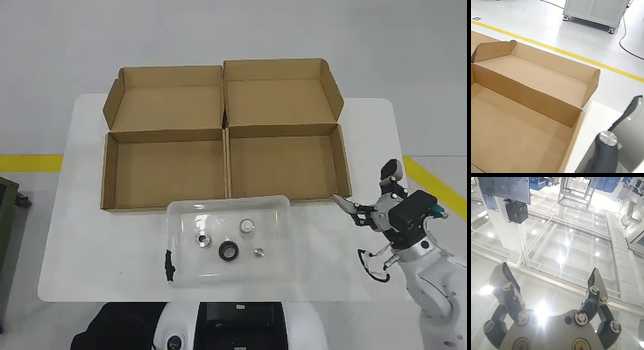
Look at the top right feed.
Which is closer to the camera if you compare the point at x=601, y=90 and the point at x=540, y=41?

The point at x=601, y=90.

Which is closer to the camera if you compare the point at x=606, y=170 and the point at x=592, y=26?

The point at x=606, y=170.

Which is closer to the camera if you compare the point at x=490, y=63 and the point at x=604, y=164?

The point at x=604, y=164.

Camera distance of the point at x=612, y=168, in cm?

Roughly 7.9 cm.

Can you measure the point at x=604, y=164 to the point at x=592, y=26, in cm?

Roughly 287.8 cm.

